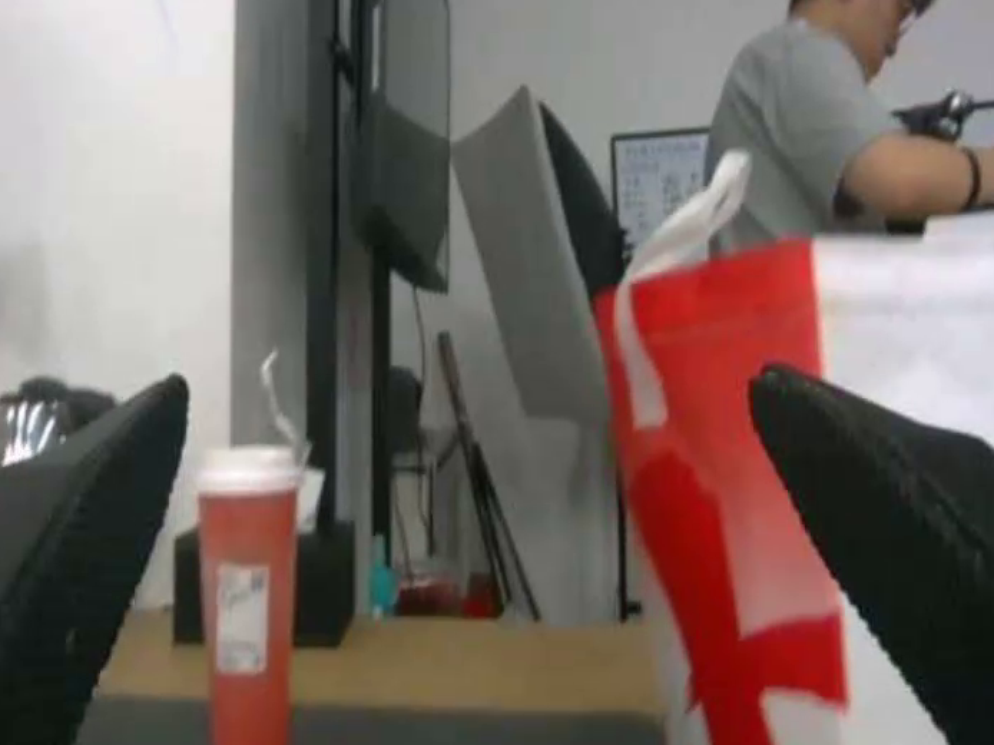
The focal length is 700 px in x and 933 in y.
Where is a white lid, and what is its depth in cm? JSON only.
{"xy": [235, 470], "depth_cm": 52.3}
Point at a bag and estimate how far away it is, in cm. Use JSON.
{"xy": [794, 714], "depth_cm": 32.3}
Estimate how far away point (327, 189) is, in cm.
106.8
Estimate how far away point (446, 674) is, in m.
0.747
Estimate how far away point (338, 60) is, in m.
1.103
